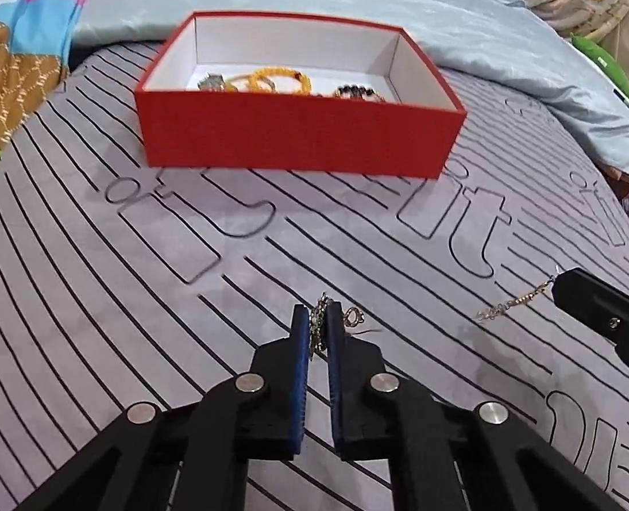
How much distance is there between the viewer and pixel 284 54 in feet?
1.106

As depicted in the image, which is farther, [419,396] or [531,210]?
[531,210]

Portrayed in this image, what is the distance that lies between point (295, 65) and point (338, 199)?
205mm

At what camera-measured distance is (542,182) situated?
0.294 meters

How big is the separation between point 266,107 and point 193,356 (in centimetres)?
15.1

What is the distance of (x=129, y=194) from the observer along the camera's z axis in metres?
0.217

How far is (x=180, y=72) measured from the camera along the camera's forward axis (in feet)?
0.919

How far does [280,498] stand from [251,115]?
0.214 meters

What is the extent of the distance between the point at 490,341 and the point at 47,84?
0.511m

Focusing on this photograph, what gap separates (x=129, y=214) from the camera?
8.19 inches

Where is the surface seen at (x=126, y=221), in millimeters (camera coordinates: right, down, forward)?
(-121, -20, 204)

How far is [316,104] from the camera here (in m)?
0.204

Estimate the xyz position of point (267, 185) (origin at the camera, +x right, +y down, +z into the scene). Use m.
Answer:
(-0.033, -0.048, 0.240)

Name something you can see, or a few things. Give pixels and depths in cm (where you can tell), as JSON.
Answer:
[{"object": "box", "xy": [299, 131], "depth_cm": 22.1}, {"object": "bed cover", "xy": [201, 308], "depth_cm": 18.3}, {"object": "beads", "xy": [268, 81], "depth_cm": 32.0}, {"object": "silvery chain", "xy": [317, 326]}]

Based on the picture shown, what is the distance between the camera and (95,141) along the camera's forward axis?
0.791 feet

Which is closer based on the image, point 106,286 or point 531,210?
point 106,286

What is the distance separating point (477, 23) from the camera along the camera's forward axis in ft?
1.777

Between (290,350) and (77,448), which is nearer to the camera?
(290,350)
